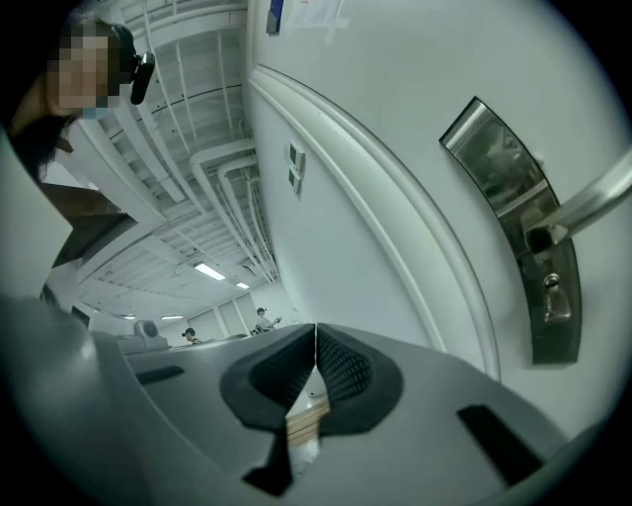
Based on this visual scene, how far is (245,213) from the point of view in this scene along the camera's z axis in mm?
1929

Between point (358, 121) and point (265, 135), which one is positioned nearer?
point (358, 121)

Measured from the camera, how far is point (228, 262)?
271.8 cm

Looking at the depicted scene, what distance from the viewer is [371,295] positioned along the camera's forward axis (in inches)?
15.38

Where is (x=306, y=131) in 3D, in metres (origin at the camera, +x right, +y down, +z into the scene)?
(-0.024, -0.293, 0.306)

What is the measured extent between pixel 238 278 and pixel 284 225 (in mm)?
2643

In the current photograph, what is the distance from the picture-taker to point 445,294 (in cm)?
18.0

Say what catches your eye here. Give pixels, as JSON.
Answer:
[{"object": "small keyhole fitting", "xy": [550, 283]}, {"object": "lever", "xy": [592, 203]}, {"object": "lock plate", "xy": [513, 223]}]

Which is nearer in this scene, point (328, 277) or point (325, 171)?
point (325, 171)

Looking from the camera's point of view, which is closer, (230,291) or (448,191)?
(448,191)

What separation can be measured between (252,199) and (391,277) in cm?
155.9

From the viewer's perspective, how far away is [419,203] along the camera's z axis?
183mm

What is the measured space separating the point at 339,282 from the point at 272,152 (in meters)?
0.721

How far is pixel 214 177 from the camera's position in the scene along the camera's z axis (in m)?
1.100

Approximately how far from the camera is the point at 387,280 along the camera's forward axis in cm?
31.0

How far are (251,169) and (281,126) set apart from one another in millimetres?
926

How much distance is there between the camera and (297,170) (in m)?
0.480

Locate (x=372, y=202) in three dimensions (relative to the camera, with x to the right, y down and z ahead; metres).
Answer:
(0.097, -0.086, 0.241)
